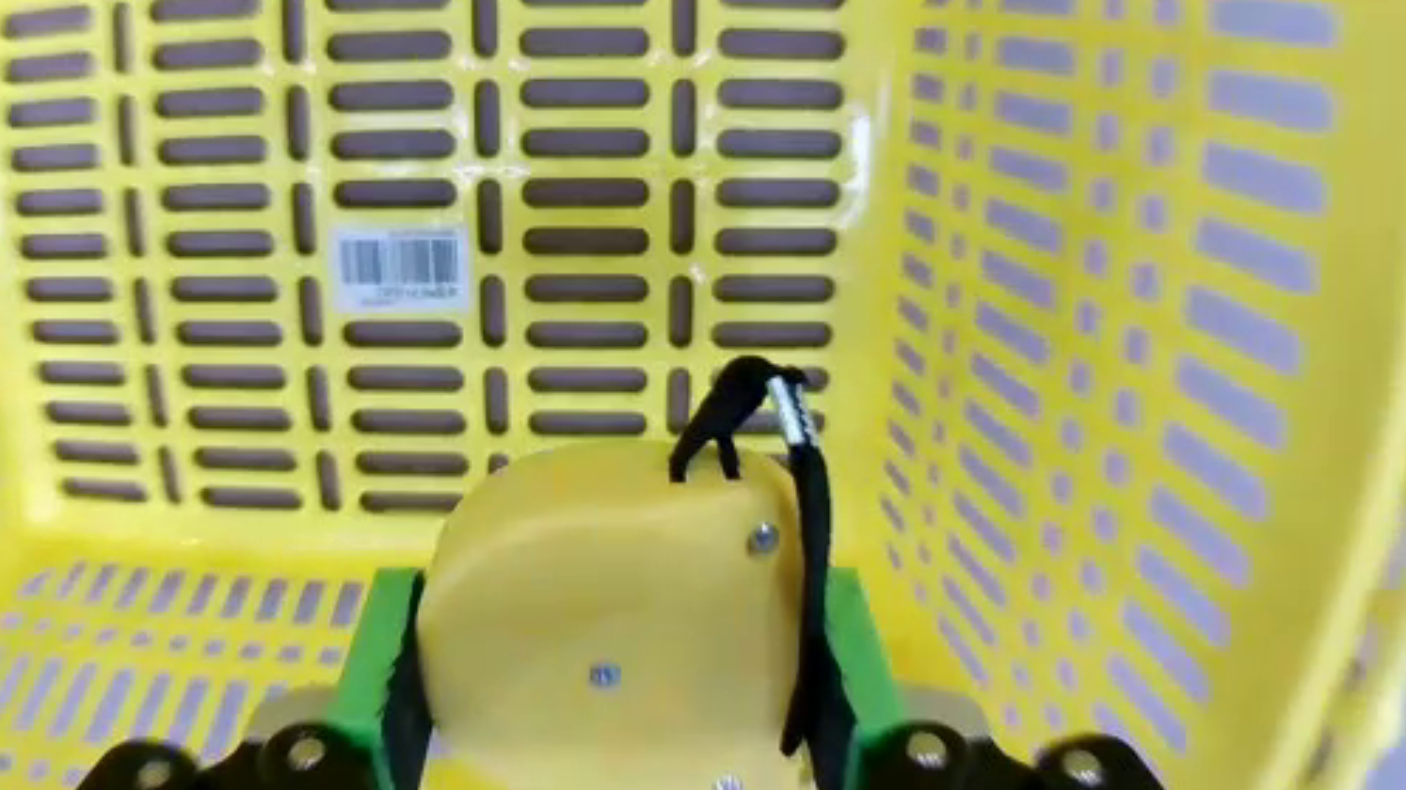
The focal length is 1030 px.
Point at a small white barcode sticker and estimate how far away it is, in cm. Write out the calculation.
Position in the image: (388, 272)
Edges: (334, 270), (467, 270)
Apparent span = 467 - 334 = 133 px
Actual span: about 3.8 cm
Distance = focal length * actual span / apparent span = 1030 * 3.8 / 133 = 29.4 cm
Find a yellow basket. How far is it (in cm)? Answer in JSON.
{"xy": [952, 4], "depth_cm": 22.8}
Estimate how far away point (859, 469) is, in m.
0.297
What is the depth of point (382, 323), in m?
0.294
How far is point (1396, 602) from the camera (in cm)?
10.9
